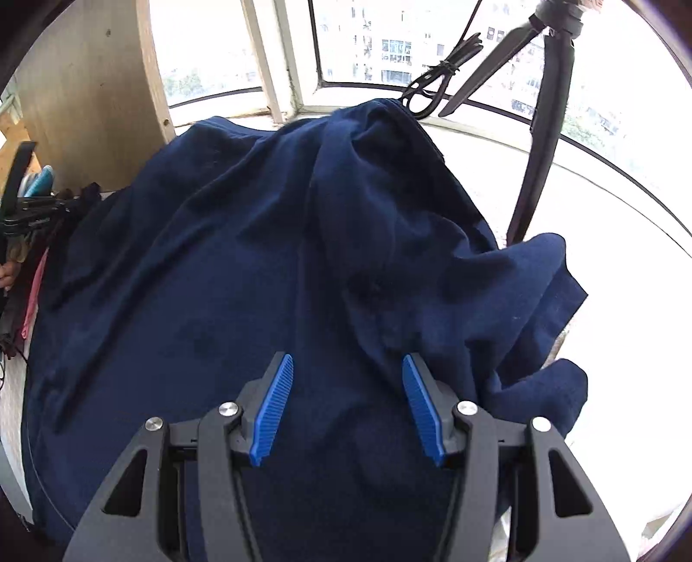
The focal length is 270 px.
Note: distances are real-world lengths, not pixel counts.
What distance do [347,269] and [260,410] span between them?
0.082 m

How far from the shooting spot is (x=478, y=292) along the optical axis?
0.116 metres

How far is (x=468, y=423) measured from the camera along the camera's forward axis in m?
0.064

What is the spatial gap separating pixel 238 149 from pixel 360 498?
0.793ft

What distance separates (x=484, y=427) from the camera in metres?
0.062

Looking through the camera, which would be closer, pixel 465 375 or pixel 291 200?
pixel 465 375

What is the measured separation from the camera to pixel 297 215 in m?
0.160

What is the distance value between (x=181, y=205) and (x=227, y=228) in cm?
4.7

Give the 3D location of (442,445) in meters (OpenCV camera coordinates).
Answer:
(0.028, 0.045, 0.062)

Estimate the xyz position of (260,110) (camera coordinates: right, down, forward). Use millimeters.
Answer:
(-113, -240, 289)

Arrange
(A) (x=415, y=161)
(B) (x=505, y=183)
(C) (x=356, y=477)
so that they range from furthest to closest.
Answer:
(B) (x=505, y=183) → (A) (x=415, y=161) → (C) (x=356, y=477)

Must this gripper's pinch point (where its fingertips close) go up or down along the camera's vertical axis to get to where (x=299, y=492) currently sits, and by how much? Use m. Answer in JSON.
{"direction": "down", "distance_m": 0.062}

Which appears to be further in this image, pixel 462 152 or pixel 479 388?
pixel 462 152

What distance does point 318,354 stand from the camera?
0.427 feet

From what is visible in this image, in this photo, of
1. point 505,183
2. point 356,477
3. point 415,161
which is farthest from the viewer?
point 505,183

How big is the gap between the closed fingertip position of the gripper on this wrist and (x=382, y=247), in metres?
0.059

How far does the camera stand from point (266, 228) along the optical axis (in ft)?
0.528

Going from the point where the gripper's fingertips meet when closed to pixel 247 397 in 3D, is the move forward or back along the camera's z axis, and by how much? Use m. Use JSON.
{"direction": "back", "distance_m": 0.047}

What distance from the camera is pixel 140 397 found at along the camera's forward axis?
12.1 centimetres

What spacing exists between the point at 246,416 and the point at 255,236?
0.385ft

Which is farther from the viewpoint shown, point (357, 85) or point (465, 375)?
point (357, 85)

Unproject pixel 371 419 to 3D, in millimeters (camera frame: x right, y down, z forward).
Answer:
(13, 62, 113)

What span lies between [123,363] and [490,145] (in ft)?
1.362

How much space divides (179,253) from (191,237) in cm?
1.4

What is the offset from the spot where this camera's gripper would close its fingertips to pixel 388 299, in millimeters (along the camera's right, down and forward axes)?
(21, -31, 5)

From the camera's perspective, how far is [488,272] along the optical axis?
117 millimetres

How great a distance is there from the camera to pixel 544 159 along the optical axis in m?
0.120
